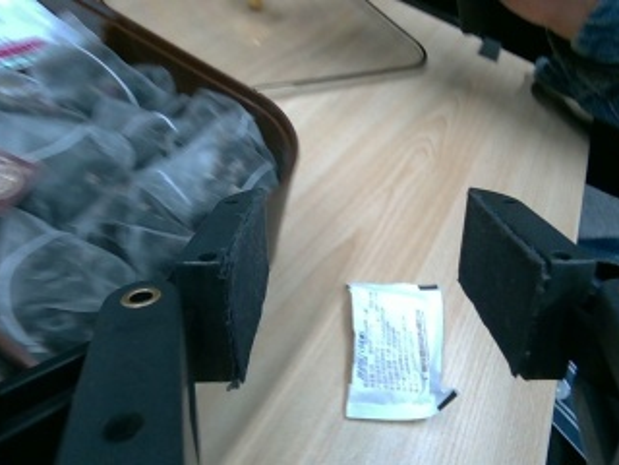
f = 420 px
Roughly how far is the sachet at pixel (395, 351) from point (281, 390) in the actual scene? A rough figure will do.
approx. 5 cm
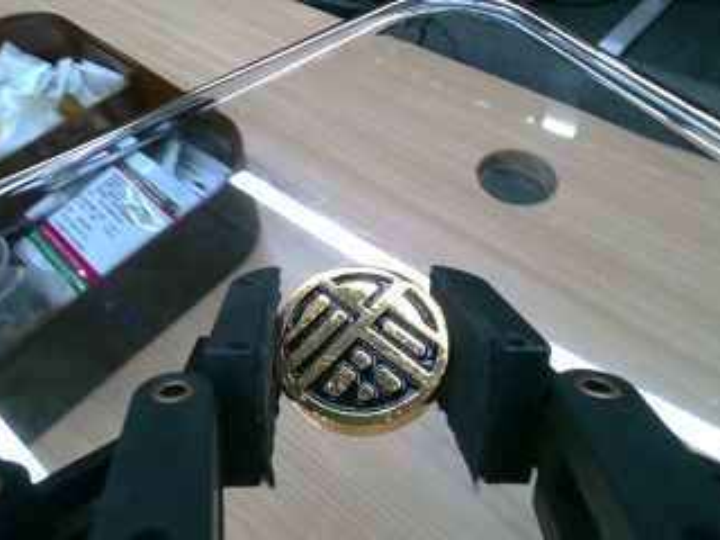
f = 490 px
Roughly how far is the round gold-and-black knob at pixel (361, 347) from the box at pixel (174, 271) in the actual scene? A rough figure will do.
approx. 17 cm
